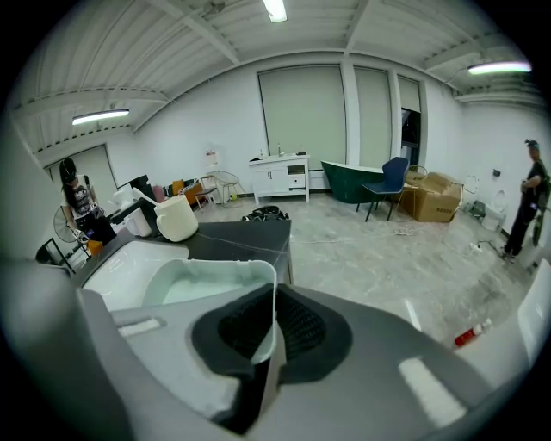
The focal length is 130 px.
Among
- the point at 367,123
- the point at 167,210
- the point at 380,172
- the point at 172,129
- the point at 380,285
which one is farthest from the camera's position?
the point at 172,129

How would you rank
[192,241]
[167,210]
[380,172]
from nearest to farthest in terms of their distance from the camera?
[167,210] < [192,241] < [380,172]

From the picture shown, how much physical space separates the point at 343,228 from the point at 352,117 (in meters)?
2.135

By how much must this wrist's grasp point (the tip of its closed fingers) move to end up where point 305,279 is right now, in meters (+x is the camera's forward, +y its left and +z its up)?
(0.875, -0.234, -0.417)

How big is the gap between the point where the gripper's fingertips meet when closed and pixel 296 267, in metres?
1.068

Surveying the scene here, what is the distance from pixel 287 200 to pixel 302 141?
1.229 metres

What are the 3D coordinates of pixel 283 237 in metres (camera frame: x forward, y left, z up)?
(0.249, -0.013, -0.031)

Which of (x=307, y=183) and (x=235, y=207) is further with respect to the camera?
(x=235, y=207)

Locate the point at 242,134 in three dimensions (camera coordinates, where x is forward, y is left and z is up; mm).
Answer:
(2331, 708, 1771)

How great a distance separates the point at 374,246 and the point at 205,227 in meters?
1.483

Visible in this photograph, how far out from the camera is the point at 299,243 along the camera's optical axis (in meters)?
1.375

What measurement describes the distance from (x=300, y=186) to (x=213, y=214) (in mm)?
1683

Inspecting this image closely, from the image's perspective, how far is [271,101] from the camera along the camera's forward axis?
2000 millimetres

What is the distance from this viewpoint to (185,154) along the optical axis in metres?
2.624

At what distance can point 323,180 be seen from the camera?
2.503 meters

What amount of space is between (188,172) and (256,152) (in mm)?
1862

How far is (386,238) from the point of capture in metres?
1.218

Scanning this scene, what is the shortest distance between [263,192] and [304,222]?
103.6 cm

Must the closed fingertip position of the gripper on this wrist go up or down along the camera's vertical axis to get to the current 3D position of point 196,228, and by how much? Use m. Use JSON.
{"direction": "up", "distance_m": 0.033}

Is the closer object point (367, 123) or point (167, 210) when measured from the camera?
point (167, 210)

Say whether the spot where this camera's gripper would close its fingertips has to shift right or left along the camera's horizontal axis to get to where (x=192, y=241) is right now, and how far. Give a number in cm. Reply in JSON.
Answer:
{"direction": "left", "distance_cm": 19.3}

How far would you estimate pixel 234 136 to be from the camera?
235.7cm

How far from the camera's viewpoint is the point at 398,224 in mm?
1382

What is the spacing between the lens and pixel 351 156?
219.4cm

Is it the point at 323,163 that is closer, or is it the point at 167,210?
the point at 167,210

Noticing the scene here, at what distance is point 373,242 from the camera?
1.206 meters

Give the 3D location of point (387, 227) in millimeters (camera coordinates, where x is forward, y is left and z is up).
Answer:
(1365, -1417, -85)
